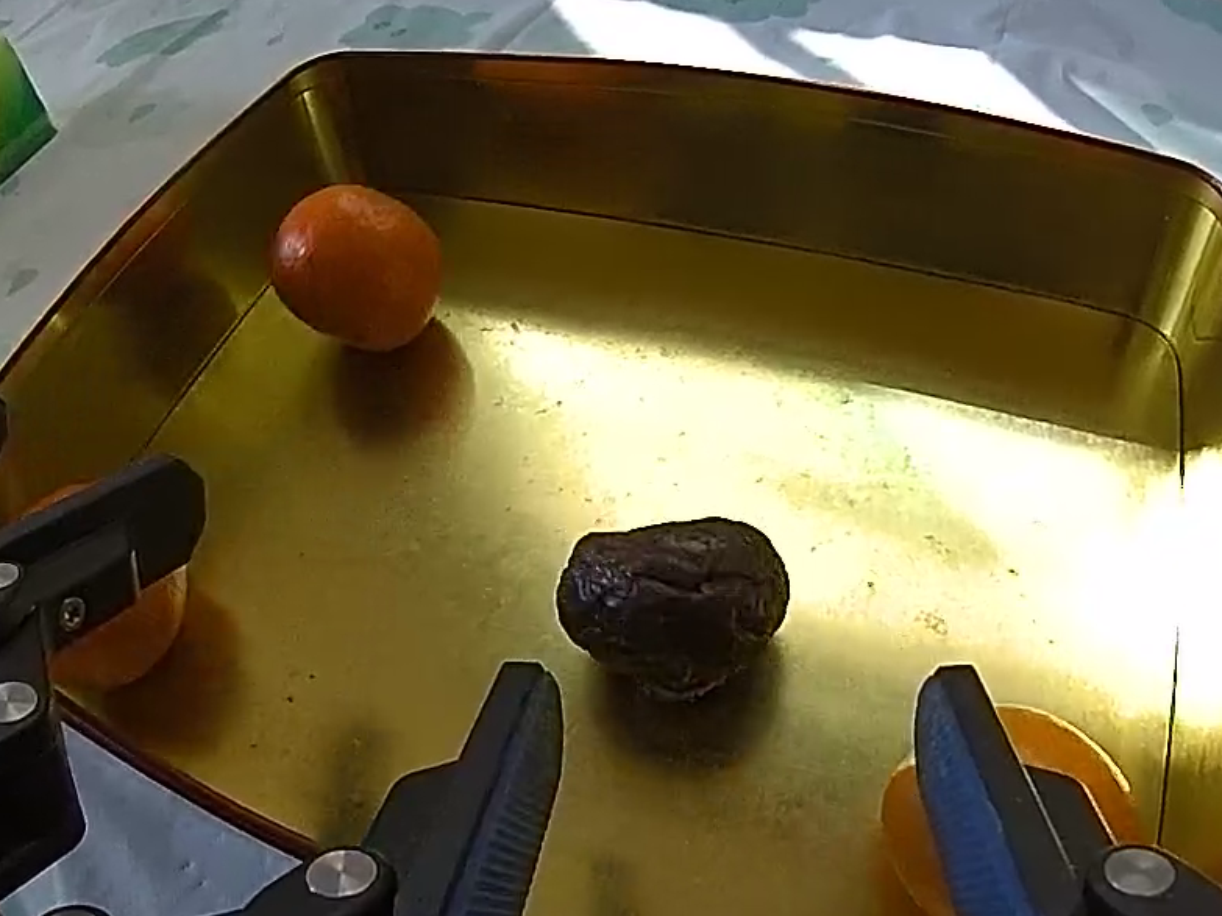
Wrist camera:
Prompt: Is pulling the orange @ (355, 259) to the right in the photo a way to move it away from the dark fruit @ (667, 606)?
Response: No

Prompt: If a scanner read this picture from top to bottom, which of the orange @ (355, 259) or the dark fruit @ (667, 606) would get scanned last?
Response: The dark fruit

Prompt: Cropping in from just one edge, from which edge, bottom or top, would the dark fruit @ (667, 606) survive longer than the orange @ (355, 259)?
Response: Top

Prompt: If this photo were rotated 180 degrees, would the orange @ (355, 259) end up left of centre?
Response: No

